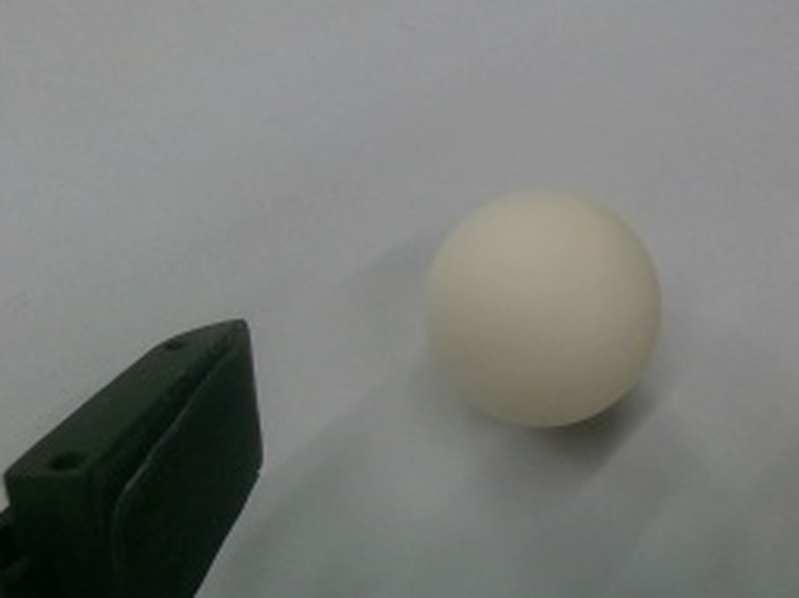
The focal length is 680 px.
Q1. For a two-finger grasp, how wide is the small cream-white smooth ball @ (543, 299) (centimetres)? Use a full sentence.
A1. The small cream-white smooth ball @ (543, 299) has a width of 3.7 centimetres.

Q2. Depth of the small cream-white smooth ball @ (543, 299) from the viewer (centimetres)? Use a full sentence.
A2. The camera is separated from the small cream-white smooth ball @ (543, 299) by 10.1 centimetres.

